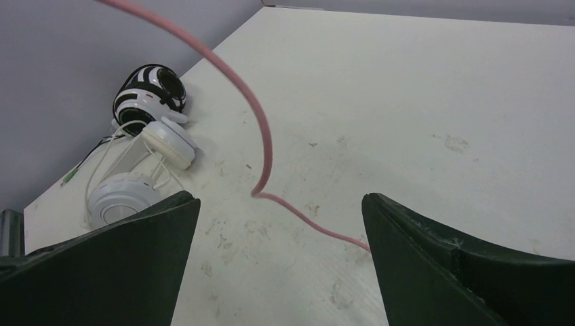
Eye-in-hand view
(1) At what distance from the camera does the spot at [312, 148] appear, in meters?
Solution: about 0.374 meters
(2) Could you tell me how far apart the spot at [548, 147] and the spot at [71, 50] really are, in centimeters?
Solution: about 75.4 centimeters
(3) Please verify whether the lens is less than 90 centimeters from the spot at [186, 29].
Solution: yes
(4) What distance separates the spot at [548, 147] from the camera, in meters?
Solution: about 0.259 meters
